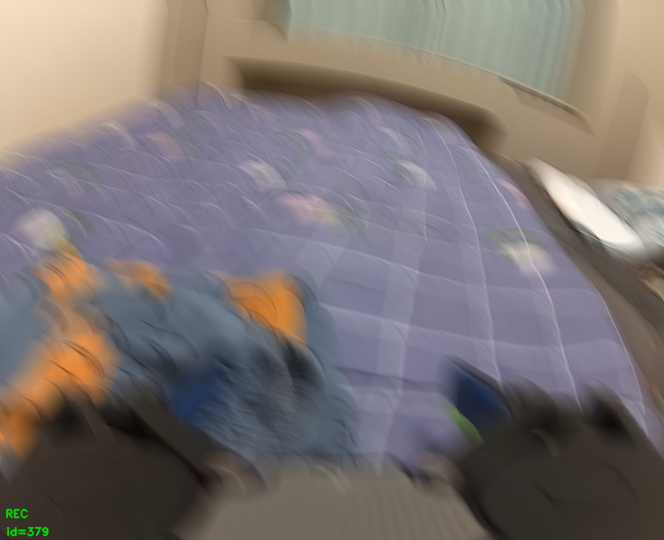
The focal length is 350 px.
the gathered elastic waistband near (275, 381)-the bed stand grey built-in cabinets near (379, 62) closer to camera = gathered elastic waistband
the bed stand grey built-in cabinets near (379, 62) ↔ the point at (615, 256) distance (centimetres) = 137
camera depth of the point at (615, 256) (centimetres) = 59
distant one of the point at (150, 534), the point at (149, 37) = point at (149, 37)
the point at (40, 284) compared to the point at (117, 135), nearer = point at (40, 284)
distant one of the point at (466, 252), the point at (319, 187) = point at (319, 187)
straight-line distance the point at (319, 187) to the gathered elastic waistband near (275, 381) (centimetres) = 30
